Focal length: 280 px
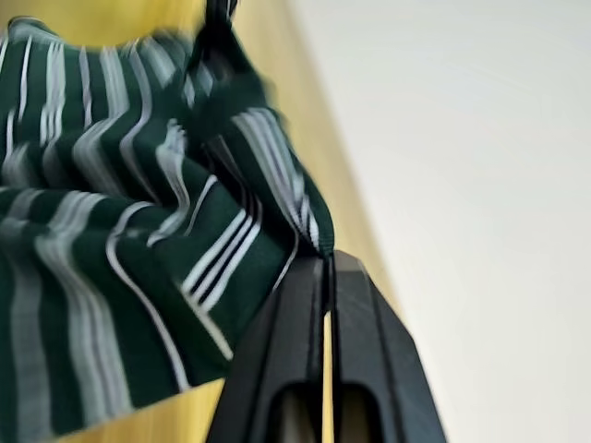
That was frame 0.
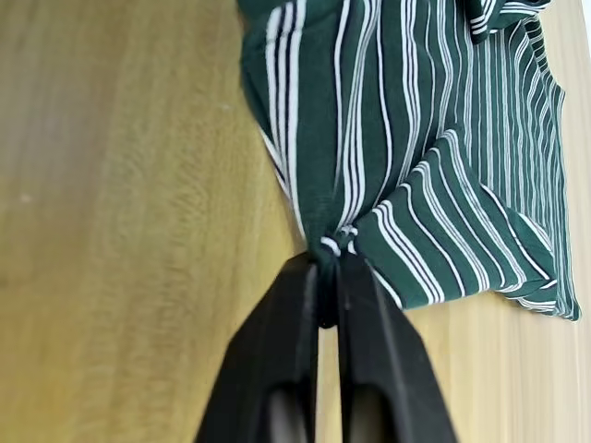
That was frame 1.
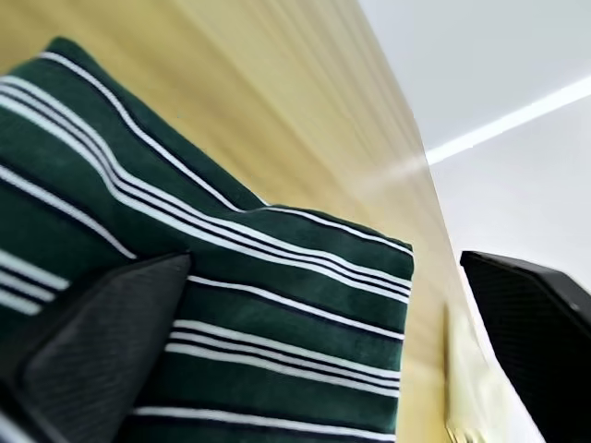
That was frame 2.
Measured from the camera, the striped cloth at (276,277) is 9.6 centimeters away.
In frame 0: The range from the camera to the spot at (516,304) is 50.9 centimeters.
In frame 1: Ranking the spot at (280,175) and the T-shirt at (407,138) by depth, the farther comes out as the T-shirt at (407,138).
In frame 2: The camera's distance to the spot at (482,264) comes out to 7.9 centimeters.
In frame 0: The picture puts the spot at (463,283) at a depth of 55.1 centimeters.
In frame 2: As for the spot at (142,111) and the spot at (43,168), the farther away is the spot at (142,111).
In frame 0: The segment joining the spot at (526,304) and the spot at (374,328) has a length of 59.3 centimeters.
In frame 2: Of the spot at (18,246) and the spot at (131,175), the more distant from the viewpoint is the spot at (131,175).
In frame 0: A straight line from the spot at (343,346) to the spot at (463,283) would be 58.1 centimeters long.
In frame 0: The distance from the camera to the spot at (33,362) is 12.4 centimeters.
